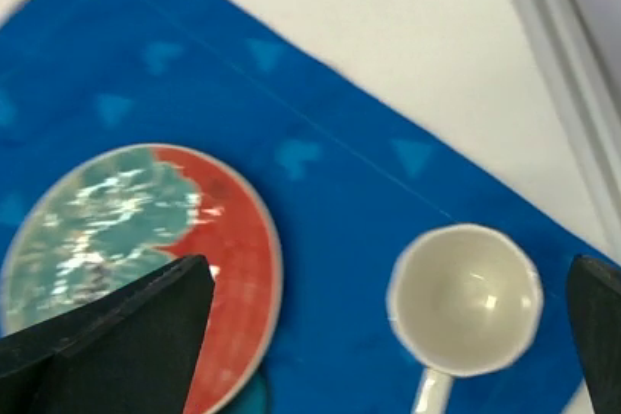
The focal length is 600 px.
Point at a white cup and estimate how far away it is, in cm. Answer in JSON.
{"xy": [463, 291], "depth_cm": 37.7}
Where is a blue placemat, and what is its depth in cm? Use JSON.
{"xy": [124, 54], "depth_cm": 51.4}
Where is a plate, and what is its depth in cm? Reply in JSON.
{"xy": [141, 207], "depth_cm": 46.8}
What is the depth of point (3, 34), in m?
0.53
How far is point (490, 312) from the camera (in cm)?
36.8
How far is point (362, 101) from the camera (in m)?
0.48
